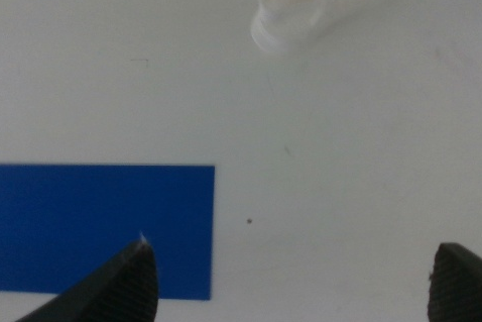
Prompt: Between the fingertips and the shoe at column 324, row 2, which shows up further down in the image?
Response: The fingertips.

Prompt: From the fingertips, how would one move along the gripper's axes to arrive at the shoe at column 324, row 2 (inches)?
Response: Right 1.5in, up 2.4in, forward 10.9in.

